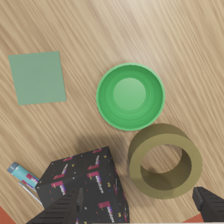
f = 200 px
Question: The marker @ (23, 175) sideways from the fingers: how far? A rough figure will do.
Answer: From here, 17 cm left.

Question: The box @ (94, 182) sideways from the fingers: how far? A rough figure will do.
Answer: From here, 5 cm left.

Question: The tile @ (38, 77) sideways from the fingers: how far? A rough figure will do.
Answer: From here, 14 cm left.

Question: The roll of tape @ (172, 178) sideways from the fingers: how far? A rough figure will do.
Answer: From here, 7 cm right.

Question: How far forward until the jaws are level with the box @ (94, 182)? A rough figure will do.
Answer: Around 10 cm to go.

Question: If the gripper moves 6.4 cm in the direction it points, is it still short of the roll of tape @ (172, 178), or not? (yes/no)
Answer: yes

